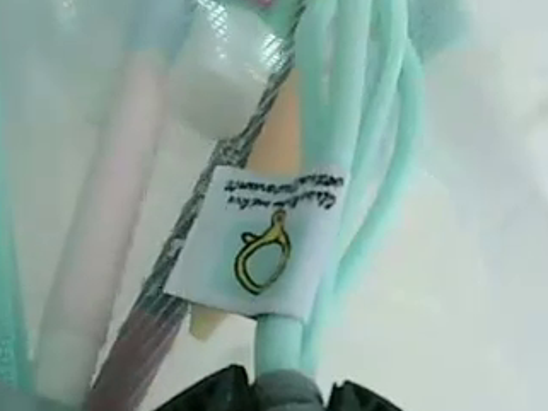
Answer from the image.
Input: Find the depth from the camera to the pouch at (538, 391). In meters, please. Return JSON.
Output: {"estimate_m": 0.260}
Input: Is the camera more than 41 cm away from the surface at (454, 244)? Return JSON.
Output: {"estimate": false}
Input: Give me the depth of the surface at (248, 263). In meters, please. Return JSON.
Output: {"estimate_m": 0.147}
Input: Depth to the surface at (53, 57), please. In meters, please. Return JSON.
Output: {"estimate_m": 0.222}
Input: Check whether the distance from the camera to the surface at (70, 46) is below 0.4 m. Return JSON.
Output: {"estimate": true}
